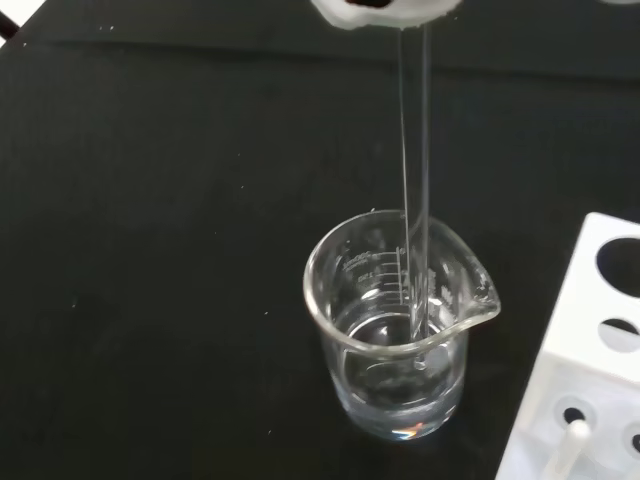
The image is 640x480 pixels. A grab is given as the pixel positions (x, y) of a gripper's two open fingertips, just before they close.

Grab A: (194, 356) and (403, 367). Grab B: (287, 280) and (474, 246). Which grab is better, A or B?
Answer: B

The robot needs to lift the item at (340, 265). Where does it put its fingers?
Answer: [[295, 318], [511, 306]]

